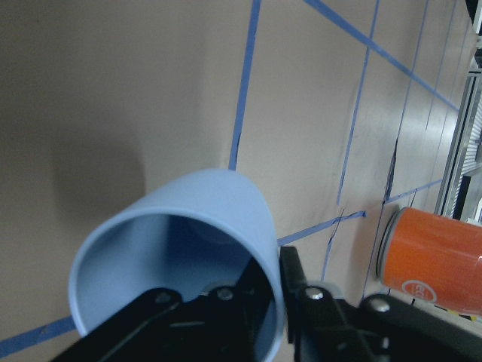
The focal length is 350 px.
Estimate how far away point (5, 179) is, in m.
0.159
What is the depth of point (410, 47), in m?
0.579
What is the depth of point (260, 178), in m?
0.321
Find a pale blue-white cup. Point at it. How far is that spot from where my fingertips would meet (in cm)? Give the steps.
Where the fingertips would meet: pixel (272, 265), depth: about 15.9 cm
Pale blue-white cup: pixel (191, 235), depth: about 23.9 cm
Ahead = object depth - fingertip depth = 23.9 - 15.9 = 8.0 cm
Right of the fingertips: about -4.9 cm
Down from the fingertips: about -0.1 cm
Straight-line distance = sqrt(ahead^2 + right^2 + down^2) = sqrt(8.0^2 + (-4.9)^2 + (-0.1)^2) = 9.4 cm
